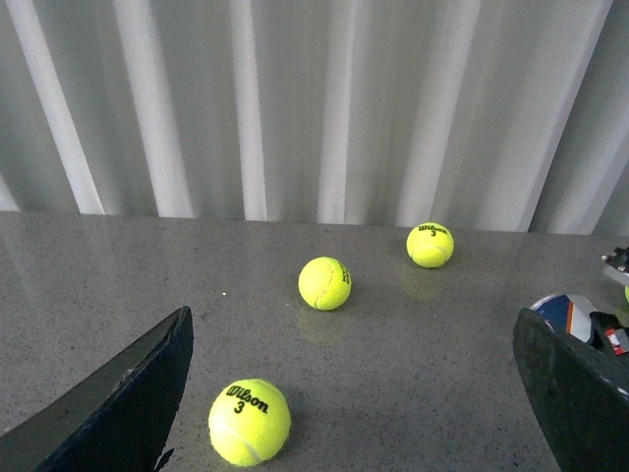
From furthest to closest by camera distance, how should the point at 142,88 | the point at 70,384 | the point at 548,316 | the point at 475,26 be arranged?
1. the point at 142,88
2. the point at 475,26
3. the point at 70,384
4. the point at 548,316

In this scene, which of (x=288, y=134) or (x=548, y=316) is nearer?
(x=548, y=316)

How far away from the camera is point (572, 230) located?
0.715 meters

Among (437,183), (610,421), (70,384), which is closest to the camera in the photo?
(610,421)

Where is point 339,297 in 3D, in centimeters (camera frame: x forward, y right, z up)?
(48.5, 3.2, -6.9)

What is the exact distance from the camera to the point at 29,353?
1.395 ft

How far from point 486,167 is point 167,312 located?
1.840 ft

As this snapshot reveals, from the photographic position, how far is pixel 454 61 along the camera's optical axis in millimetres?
562

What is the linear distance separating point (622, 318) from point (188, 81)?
0.708 m

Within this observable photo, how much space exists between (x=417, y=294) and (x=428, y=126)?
269 millimetres

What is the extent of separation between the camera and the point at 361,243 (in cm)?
66.4

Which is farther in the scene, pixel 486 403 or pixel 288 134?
pixel 288 134

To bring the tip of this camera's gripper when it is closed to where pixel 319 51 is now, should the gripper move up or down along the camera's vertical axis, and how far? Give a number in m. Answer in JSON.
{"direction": "up", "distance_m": 0.298}

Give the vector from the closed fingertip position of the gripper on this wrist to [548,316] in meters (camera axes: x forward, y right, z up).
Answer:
(0.228, 0.190, -0.042)

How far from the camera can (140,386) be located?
0.074 m

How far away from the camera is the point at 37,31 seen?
0.536 m

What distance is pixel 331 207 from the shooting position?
2.278 ft

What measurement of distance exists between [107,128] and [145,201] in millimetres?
140

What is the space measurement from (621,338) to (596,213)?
0.489 meters

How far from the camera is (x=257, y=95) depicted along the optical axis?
22.89 inches

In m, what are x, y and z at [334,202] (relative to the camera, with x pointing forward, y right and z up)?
(0.686, 0.036, 0.069)

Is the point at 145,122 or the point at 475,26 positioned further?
the point at 145,122

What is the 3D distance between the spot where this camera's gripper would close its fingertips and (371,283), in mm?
474

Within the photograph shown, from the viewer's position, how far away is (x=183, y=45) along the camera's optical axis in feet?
1.862

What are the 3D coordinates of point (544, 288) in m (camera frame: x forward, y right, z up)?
(0.579, 0.344, -0.070)

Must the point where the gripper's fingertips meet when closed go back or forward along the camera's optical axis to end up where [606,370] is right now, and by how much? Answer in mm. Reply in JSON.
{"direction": "back", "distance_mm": 26}

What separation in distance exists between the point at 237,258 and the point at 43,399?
0.299m
